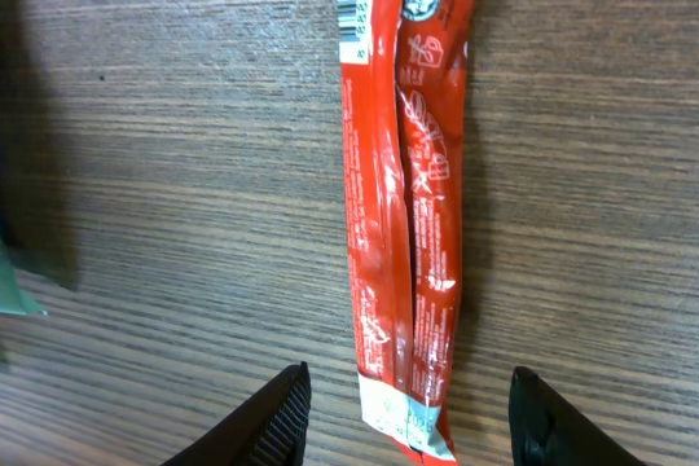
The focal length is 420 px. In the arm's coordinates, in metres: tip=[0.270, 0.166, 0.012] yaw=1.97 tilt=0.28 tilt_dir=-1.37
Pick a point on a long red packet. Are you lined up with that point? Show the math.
Long red packet: pixel (403, 143)
Where the gripper would land: (420, 355)
Offset right in the picture ≈ -0.005 m
Offset up in the picture ≈ 0.053 m
Picture right, in the arm's axes = (cos(yaw), sin(yaw)) = (cos(1.97), sin(1.97)) = (-0.389, 0.921)
Picture up, in the arm's axes = (-sin(yaw), cos(yaw)) = (-0.921, -0.389)
Move = offset right × picture right + offset up × picture up = -0.005 × (-0.389, 0.921) + 0.053 × (-0.921, -0.389) = (-0.047, -0.025) m
Goal = tip + move = (0.270, 0.166) + (-0.047, -0.025) = (0.223, 0.141) m
Distance to move = √((-0.047)² + (-0.025)²) = 0.053 m
Lined up (within 0.02 m)? 0.053 ≥ 0.02, so no
